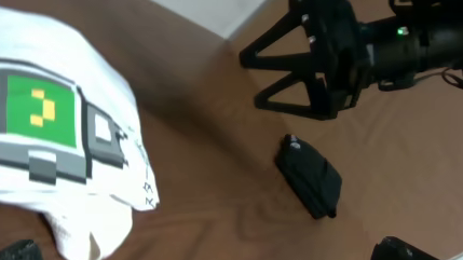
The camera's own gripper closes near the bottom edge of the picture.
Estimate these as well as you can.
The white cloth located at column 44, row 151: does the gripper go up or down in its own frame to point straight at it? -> down
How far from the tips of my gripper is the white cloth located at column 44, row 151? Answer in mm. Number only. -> 193
